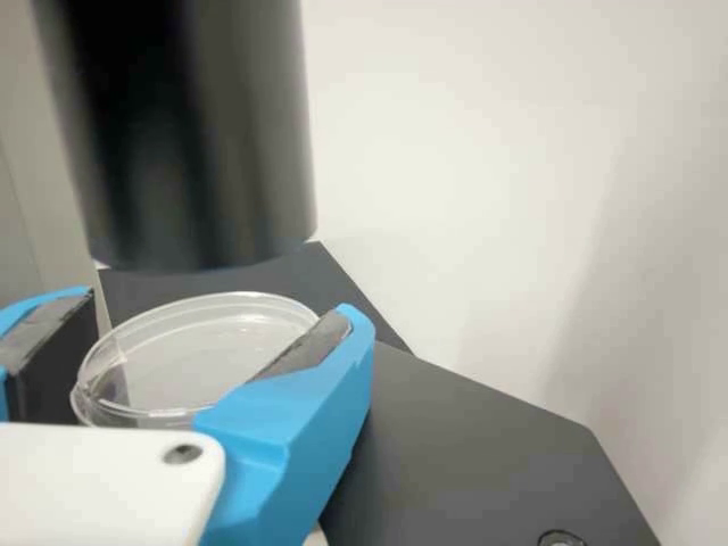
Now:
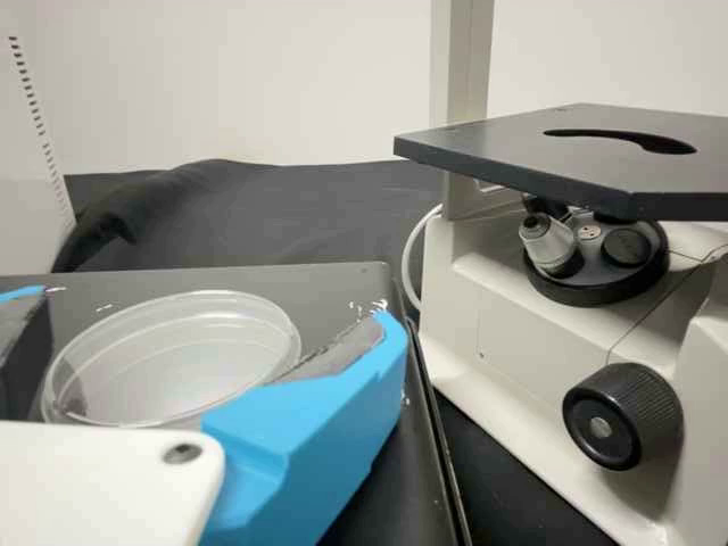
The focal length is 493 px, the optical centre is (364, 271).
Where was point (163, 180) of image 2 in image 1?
out of view
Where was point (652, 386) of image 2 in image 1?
out of view
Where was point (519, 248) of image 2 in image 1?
out of view
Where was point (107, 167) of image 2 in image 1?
out of view
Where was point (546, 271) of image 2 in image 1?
out of view
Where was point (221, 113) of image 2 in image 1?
out of view
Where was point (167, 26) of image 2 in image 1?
out of view
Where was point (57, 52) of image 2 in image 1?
out of view
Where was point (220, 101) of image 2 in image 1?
out of view
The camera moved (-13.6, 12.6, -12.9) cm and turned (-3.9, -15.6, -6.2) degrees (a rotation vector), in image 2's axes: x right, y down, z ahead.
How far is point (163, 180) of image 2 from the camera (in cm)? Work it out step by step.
Match in image 1: out of view, so can't triangulate
Estimated depth ≈ 80.1 cm
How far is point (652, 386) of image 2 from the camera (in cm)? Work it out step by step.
Match in image 1: out of view, so can't triangulate
Estimated depth ≈ 21.6 cm
